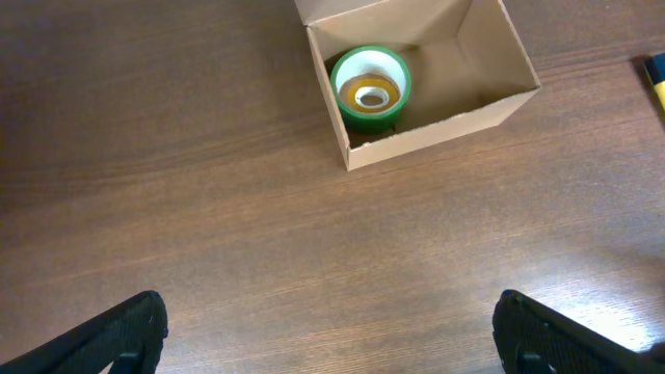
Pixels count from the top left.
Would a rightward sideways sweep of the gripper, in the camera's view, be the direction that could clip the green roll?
yes
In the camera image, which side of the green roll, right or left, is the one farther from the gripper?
right
